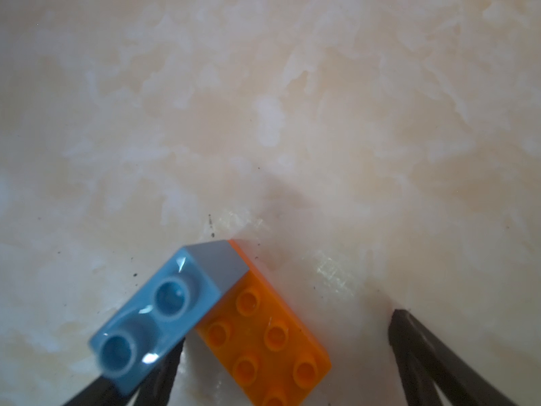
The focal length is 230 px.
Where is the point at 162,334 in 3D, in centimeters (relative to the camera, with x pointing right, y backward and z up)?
(-2.6, -5.9, -3.0)

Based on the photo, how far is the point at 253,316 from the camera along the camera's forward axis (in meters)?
0.090

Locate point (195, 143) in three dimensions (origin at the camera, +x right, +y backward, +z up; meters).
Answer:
(-0.037, -0.116, 0.028)

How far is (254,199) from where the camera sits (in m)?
0.111

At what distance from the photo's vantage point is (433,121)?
0.354 ft

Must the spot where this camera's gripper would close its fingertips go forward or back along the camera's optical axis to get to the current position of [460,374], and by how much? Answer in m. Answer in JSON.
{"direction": "back", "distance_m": 0.033}

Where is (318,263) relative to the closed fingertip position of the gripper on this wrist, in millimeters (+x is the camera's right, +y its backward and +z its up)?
(15, -9, 22)

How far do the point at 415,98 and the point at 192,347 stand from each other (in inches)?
6.06

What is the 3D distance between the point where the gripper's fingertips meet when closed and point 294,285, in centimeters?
1.6

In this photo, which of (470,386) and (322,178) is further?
(322,178)

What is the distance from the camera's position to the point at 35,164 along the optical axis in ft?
0.399

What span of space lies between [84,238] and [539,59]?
0.245 m

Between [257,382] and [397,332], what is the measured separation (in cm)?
6.0

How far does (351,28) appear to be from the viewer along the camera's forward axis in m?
0.117

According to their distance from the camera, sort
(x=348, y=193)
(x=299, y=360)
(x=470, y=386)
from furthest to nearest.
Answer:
(x=348, y=193), (x=299, y=360), (x=470, y=386)

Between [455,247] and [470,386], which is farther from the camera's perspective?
[455,247]

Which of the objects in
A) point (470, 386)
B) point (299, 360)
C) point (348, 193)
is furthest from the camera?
point (348, 193)

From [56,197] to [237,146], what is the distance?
0.091 metres

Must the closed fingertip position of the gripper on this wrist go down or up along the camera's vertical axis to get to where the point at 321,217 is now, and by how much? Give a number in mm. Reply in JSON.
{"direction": "up", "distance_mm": 42}

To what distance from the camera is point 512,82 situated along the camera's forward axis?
10.7cm

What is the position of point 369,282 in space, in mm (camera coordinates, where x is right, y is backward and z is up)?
(46, -102, -34)

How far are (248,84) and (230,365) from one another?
119mm

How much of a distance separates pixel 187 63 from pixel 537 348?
0.208 metres

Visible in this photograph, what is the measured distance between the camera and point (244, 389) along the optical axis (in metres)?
0.088

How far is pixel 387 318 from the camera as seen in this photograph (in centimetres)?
10.0

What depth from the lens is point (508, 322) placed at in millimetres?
95

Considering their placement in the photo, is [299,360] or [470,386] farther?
[299,360]
